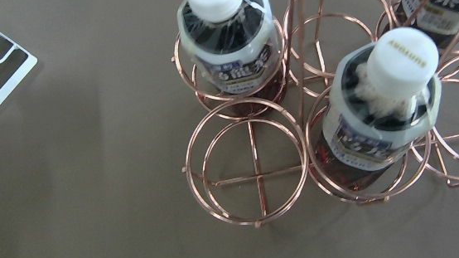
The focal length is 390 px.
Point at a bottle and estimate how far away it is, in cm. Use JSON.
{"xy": [385, 85], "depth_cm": 18.7}
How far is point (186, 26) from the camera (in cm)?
23.8
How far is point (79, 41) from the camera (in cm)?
44.4
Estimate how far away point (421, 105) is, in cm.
20.8
